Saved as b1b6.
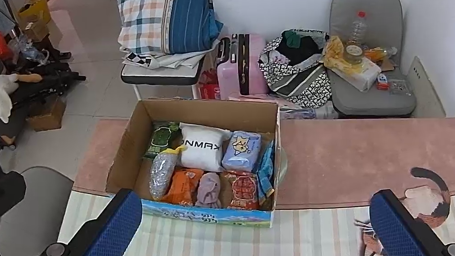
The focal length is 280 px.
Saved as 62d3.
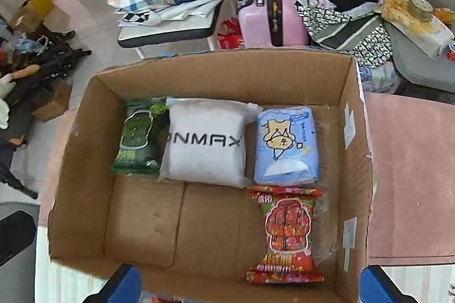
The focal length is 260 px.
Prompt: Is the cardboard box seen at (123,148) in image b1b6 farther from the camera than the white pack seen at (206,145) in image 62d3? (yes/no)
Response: Yes.

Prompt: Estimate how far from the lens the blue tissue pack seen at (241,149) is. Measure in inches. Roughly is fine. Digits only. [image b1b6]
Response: 24

